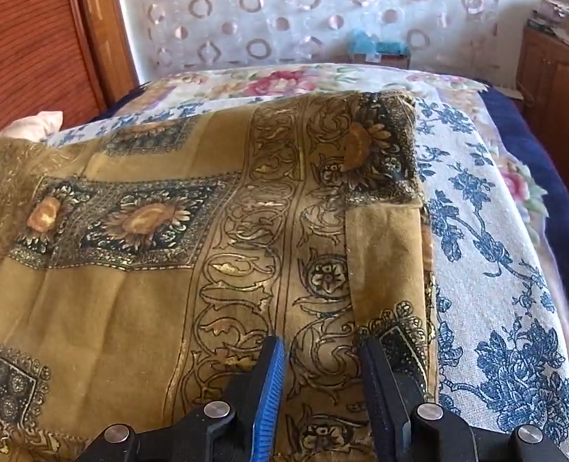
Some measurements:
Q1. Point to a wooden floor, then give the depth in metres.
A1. I can't answer that: there isn't a wooden floor in the photo.

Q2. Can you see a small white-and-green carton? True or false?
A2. False.

